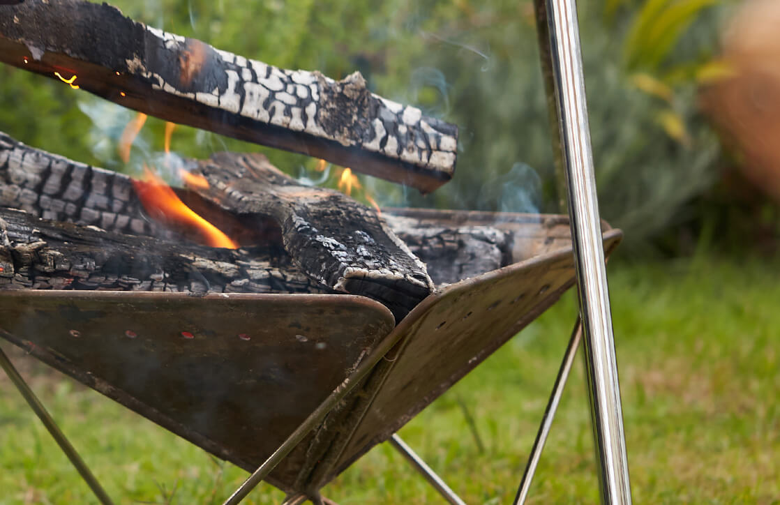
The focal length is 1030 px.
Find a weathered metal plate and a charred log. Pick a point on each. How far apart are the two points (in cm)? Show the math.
Weathered metal plate: pixel (458, 337), depth ≈ 85.6 cm
Charred log: pixel (321, 230), depth ≈ 83.2 cm
Difference in the image plane ≈ 14.3 cm
Depth difference = 85.6 − 83.2 = 2.4 cm
Total distance = √(difference in the image plane² + depth difference²) = √(14.3² + 2.4²) = 14.5 cm
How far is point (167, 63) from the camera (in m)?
0.860
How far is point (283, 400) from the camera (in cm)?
83.5
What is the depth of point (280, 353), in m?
0.780
